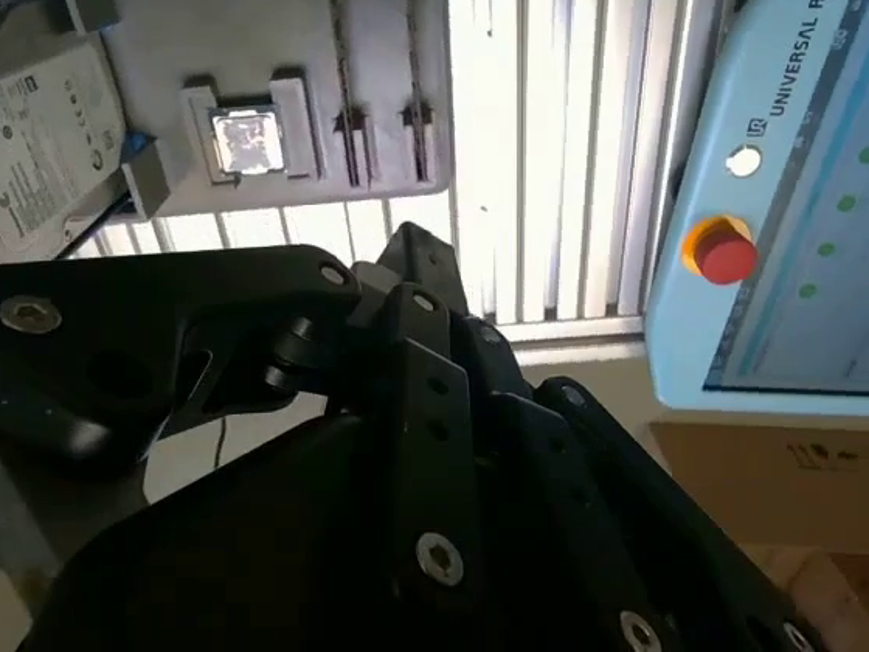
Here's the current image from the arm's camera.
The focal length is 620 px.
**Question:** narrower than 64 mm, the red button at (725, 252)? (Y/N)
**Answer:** Y

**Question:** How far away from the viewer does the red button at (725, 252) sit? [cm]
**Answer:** The red button at (725, 252) sits 32.0 cm from the camera.

